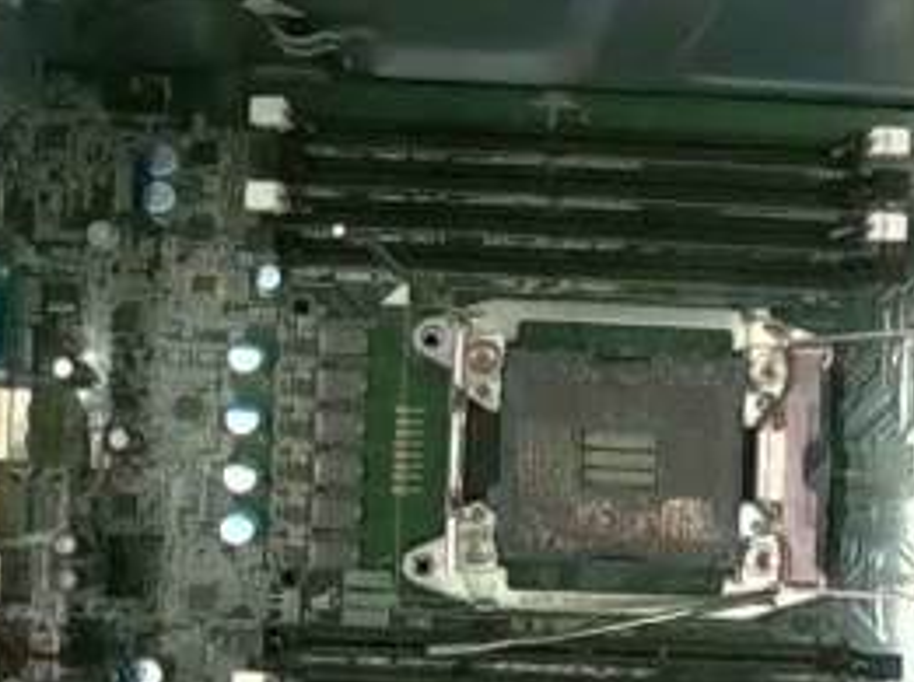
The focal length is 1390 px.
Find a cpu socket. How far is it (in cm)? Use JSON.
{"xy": [635, 456], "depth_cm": 34.0}
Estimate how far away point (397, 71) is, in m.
0.340
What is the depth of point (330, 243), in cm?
34.0
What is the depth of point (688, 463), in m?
0.340
